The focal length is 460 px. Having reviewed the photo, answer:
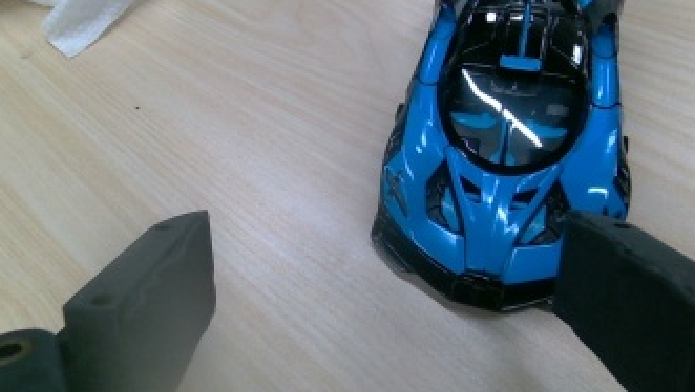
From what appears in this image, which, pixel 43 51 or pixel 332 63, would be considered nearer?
pixel 332 63

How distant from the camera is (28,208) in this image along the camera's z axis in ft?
0.54

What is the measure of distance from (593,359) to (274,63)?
0.16 m

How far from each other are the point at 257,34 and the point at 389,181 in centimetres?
11.7

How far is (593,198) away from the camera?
123mm

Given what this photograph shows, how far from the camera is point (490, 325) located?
12.6cm

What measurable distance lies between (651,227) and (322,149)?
109mm

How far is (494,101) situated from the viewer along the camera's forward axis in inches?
5.41

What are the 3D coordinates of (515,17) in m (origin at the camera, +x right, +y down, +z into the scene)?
(0.054, -0.058, 0.149)

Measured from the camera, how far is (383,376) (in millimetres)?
121

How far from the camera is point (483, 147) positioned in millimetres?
132

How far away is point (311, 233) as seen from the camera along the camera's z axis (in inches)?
5.81

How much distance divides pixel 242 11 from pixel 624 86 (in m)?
0.17

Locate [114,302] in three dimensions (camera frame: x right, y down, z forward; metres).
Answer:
(-0.032, 0.015, 0.062)

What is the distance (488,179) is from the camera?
0.418ft

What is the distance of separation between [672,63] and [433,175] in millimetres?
119

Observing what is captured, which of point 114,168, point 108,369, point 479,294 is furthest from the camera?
point 114,168

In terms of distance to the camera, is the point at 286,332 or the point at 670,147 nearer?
the point at 286,332

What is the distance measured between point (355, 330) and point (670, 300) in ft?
0.27

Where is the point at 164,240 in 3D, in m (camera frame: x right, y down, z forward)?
(-0.032, 0.008, 0.080)

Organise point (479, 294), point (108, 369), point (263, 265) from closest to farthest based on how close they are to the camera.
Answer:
point (108, 369)
point (479, 294)
point (263, 265)

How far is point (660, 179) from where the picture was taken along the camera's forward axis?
0.485ft

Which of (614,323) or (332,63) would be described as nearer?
(614,323)
